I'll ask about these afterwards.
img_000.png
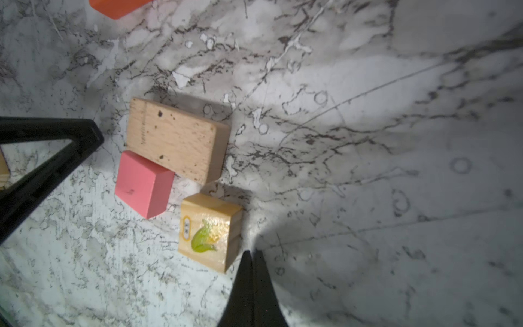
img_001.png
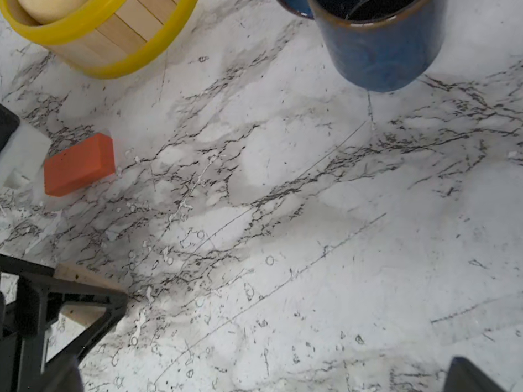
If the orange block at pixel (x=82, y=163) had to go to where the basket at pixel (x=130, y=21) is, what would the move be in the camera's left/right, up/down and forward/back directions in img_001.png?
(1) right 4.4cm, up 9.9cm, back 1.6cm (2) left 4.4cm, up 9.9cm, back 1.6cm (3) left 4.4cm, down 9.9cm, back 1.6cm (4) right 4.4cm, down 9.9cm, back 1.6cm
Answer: (1)
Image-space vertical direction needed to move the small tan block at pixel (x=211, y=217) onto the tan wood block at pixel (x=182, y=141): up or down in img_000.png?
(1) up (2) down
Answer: (1)
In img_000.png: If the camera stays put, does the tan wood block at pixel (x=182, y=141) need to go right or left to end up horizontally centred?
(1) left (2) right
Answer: (2)
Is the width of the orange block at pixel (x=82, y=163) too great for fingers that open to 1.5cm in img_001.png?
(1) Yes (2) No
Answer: (1)
